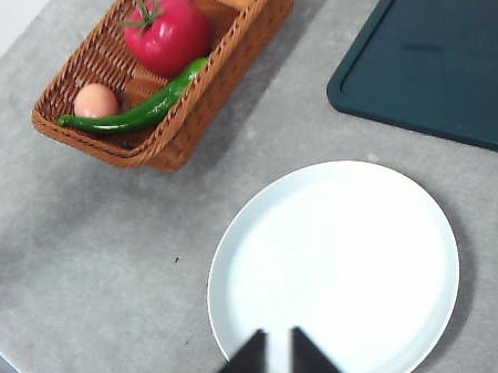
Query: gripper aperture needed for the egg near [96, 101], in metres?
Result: about 0.045 metres
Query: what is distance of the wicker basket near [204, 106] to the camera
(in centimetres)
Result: about 47.3 centimetres
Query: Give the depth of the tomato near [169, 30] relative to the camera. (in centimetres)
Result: about 49.0 centimetres
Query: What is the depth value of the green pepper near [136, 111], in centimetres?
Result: about 49.8 centimetres
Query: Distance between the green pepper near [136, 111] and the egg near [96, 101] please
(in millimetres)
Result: about 72 millimetres
